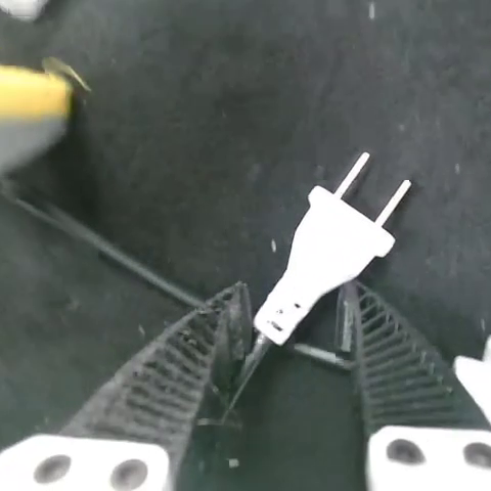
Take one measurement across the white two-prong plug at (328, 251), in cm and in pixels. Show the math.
Actual span ≈ 2.0 cm
Opposite edges: (293, 236), (365, 267)
Span in pixels = √((365 - 293)² + (267 - 236)²) = 78 px
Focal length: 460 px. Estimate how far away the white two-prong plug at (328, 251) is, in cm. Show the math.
Depth = focal length × actual span / span in pixels = 460 × 2.0 / 78 = 11.8 cm
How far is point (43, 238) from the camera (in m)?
0.139
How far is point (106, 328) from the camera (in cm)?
13.8
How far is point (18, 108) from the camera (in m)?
0.108
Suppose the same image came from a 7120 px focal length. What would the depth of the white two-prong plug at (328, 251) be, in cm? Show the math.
Depth = focal length × actual span / span in pixels = 7120 × 2.0 / 78 = 182.6 cm
